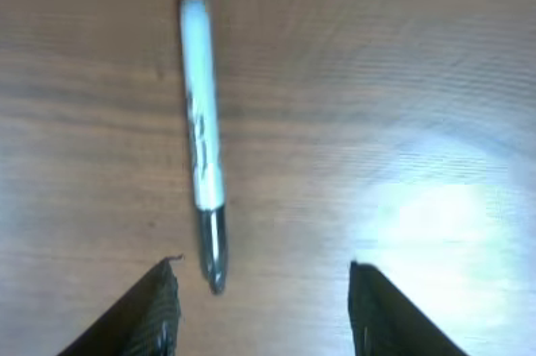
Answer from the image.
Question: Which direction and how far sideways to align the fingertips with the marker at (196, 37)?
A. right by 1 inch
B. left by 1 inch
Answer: B

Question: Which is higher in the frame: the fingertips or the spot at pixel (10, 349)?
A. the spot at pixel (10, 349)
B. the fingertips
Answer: B

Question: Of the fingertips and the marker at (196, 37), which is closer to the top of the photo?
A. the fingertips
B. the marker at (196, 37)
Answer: B

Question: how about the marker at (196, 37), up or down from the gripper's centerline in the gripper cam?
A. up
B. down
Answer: A

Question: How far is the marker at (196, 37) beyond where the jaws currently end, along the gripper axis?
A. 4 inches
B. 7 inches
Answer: A

